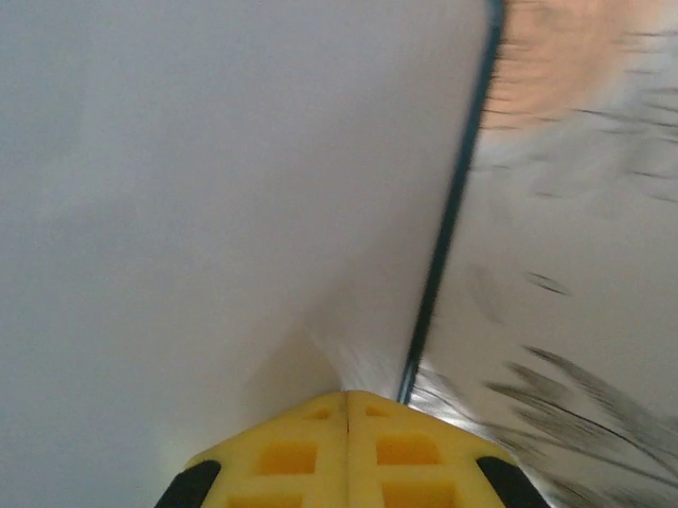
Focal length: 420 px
depth of the point at (185, 488) (centimetres) = 5.7
the point at (604, 324) ↔ the point at (478, 377) distance (centimetres) = 3.0
depth reading for the point at (592, 386) (centimetres) = 7.6
3D distance between the point at (476, 221) and the point at (388, 423) (centimetres) = 4.8
the point at (478, 377) rearward offset from the point at (647, 157) (centimetres) = 2.5
the point at (476, 221) depth value (centimetres) = 9.3
the point at (388, 423) range from camera (centimetres) = 7.4
